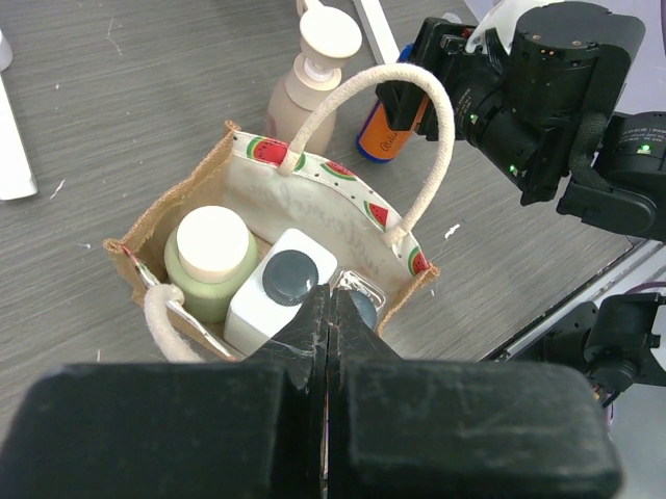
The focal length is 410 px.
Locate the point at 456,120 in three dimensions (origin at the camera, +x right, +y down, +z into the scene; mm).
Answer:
(104, -111, 345)

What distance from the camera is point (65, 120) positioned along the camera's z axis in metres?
0.429

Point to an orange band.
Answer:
(384, 129)

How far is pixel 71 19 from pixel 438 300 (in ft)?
1.781

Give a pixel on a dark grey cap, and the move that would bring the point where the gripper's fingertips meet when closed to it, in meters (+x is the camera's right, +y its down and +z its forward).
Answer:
[283, 286], offset (-0.029, 0.005, 0.106)

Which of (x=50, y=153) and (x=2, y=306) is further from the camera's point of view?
(x=50, y=153)

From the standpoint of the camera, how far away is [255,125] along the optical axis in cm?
49.5

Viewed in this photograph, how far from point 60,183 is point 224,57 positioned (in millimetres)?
247

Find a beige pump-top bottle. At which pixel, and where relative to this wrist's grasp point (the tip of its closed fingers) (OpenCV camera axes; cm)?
[313, 78], offset (-1.4, -15.8, 18.4)

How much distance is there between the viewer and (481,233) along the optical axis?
541mm

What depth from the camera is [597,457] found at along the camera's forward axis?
30mm

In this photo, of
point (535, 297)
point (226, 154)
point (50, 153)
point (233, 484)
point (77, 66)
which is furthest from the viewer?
point (535, 297)

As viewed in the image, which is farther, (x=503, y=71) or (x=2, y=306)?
(x=2, y=306)

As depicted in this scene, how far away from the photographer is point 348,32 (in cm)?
30.7

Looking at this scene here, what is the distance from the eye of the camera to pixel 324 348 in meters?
0.089

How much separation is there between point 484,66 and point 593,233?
0.401 metres

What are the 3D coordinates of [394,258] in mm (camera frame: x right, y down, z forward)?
(54, 7, 357)

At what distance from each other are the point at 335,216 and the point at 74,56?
0.356 meters

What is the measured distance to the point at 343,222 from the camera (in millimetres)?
386

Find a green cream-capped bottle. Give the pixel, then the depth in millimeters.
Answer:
[210,261], 270 millimeters

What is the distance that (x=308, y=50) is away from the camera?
30.0 centimetres
